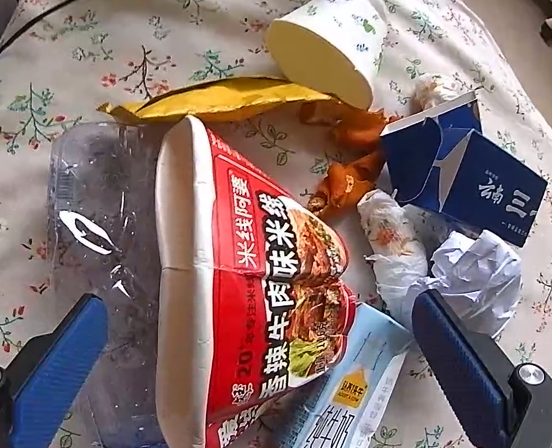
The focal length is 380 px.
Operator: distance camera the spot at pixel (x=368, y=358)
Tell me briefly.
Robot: In camera coordinates, the spot at pixel (x=368, y=358) has a depth of 19.7 cm.
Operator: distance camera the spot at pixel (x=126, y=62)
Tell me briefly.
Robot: In camera coordinates, the spot at pixel (x=126, y=62) has a depth of 22.4 cm.
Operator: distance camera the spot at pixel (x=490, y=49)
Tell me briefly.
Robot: In camera coordinates, the spot at pixel (x=490, y=49) has a depth of 38.9 cm.
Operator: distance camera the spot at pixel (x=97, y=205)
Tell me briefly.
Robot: In camera coordinates, the spot at pixel (x=97, y=205) has a depth of 16.1 cm.
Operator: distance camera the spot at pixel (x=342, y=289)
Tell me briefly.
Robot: In camera coordinates, the spot at pixel (x=342, y=289) has a depth of 16.8 cm.
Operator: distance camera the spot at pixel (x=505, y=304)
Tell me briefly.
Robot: In camera coordinates, the spot at pixel (x=505, y=304) has a depth of 18.8 cm.
